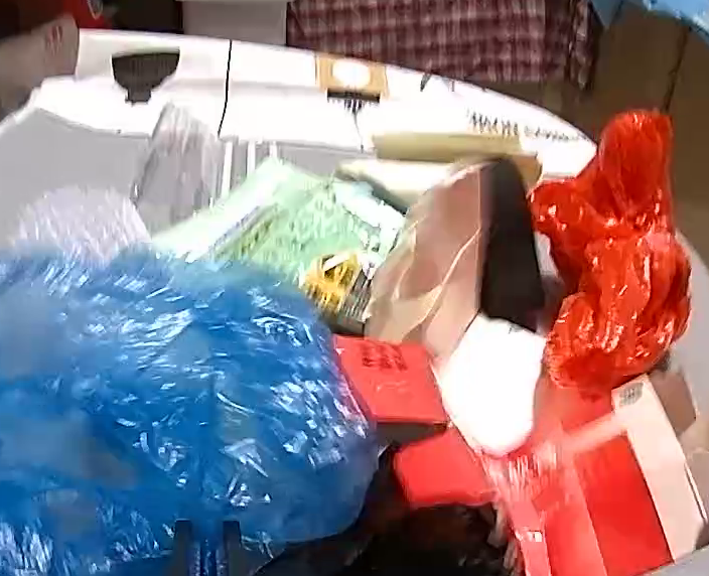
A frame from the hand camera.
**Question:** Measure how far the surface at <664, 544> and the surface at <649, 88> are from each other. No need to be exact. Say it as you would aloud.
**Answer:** One thousand thirty-one millimetres.

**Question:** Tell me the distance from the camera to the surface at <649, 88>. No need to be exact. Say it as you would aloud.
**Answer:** Nine hundred fifty millimetres.

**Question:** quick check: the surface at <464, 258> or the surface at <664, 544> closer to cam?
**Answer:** The surface at <664, 544>.

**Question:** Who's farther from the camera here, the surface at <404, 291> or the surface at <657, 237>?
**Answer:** The surface at <657, 237>.

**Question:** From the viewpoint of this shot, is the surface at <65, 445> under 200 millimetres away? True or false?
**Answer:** True.

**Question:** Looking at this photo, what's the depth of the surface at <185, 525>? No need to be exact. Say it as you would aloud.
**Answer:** One hundred one millimetres.

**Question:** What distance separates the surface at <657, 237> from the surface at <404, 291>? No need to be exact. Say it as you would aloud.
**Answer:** One hundred eleven millimetres.

